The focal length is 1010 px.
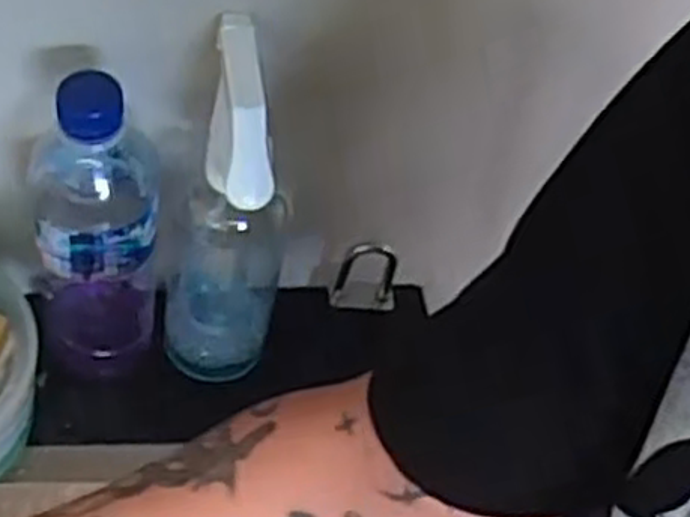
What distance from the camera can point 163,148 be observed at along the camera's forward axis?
0.54 metres

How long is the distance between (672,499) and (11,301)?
374 mm

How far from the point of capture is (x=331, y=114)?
529mm

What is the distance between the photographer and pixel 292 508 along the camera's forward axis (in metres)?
0.40

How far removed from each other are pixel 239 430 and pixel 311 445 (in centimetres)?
2.9

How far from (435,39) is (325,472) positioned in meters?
0.23

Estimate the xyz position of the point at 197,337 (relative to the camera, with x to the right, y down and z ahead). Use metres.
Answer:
(-0.089, 0.048, 0.611)

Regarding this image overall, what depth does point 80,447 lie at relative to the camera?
585 millimetres

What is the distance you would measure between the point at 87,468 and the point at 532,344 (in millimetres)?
307

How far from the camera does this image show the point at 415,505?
407 mm

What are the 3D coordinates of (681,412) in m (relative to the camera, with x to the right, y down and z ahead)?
(0.086, 0.040, 0.294)

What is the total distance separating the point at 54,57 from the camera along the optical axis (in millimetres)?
472

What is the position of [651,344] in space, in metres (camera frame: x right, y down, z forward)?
(0.095, 0.027, 0.353)

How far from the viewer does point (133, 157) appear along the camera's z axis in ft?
1.73

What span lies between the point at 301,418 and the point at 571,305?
115 millimetres

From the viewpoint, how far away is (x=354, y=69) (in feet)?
1.69

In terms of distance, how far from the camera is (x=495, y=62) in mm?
546
